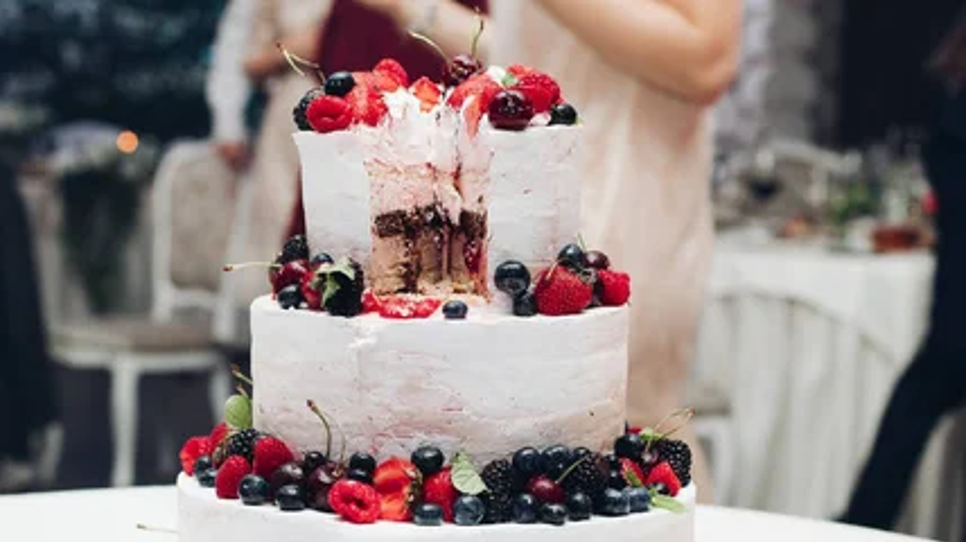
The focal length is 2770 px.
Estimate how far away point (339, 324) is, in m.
1.541
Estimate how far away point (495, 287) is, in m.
1.569
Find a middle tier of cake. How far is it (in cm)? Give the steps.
Location: (441, 382)
Opposite edges: (256, 378), (626, 382)
Size in pixels = sqrt((626 - 256)^2 + (382 - 378)^2) = 370 px
Real size ≈ 20.6 cm
Depth = focal length * real size / size in pixels = 2770 * 20.6 / 370 = 154.2 cm
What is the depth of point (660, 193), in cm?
227.5
